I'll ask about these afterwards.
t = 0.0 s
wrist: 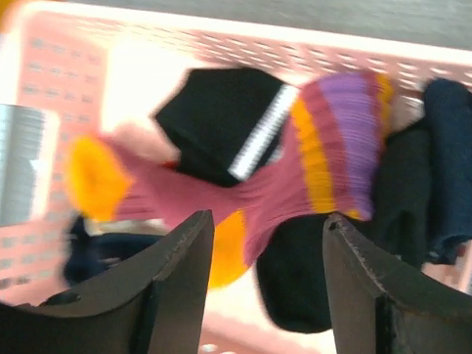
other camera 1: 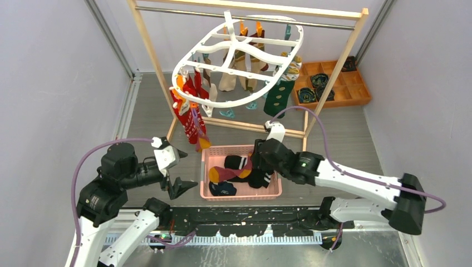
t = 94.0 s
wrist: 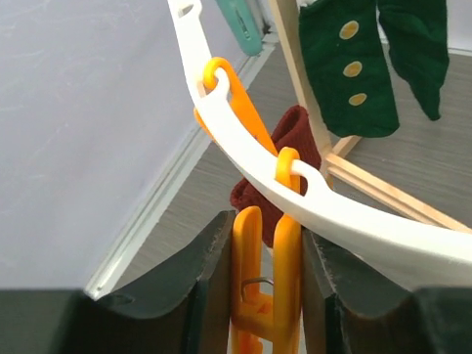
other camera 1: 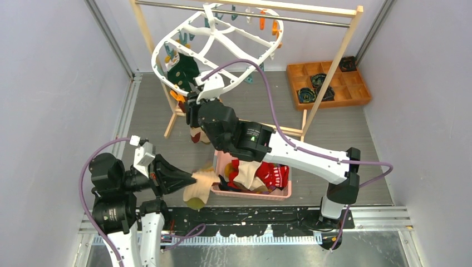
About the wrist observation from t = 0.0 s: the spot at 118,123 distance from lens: 33.7 cm
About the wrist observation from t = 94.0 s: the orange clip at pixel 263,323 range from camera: 12.5 cm
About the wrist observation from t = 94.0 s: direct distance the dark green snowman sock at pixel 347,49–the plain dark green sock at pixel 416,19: 7.1 cm
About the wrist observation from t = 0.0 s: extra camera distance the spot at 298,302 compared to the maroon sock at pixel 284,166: 4.5 cm
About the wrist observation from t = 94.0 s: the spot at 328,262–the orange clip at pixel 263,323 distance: 4.1 cm
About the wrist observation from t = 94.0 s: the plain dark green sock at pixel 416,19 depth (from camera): 38.4 cm
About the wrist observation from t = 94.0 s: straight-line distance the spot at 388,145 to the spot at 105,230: 46.6 cm
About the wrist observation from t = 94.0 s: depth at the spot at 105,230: 71.0 cm
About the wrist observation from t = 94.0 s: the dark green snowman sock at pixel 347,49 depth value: 39.6 cm
